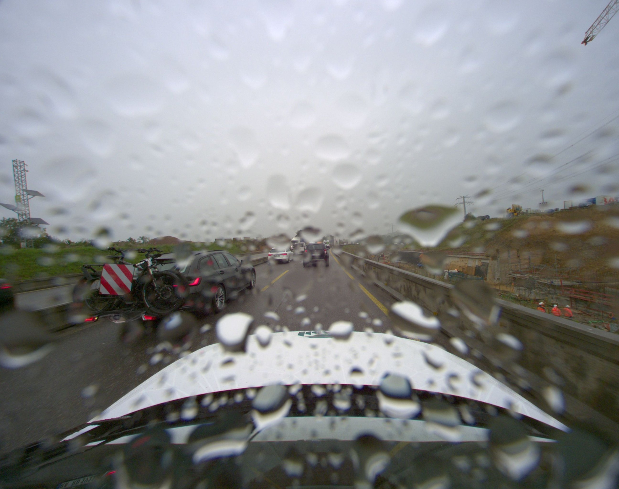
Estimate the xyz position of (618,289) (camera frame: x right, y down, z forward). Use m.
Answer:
(38.61, 5.77, 29.33)

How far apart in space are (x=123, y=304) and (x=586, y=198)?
336ft

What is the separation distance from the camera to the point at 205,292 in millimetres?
4690

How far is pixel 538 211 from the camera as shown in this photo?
6547 centimetres

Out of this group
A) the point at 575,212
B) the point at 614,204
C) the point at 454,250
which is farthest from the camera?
the point at 454,250

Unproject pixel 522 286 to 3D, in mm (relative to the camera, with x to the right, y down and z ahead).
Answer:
(36379, 7529, 40397)

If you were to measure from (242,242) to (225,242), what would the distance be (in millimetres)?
6604

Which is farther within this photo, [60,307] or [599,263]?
[599,263]

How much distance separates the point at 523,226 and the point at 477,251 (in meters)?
11.1

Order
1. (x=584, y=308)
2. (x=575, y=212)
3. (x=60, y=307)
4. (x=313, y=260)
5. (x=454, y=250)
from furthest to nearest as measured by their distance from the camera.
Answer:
(x=454, y=250) > (x=575, y=212) > (x=584, y=308) > (x=313, y=260) > (x=60, y=307)

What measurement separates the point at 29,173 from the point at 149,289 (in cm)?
220

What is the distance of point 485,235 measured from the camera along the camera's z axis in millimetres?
68339

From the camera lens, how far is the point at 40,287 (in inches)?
126

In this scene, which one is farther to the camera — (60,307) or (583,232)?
(583,232)

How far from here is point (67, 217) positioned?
11.2 ft

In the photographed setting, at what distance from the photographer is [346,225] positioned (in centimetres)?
5252

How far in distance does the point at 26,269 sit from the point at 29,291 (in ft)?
1.01

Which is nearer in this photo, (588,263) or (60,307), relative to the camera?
(60,307)

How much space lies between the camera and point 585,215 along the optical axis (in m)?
52.0

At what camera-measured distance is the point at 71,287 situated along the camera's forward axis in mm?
3366

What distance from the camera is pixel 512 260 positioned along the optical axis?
50.5 metres

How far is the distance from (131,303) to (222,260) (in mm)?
2605

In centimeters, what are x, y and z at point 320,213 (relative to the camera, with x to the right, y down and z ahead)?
(151, -664, 5277)
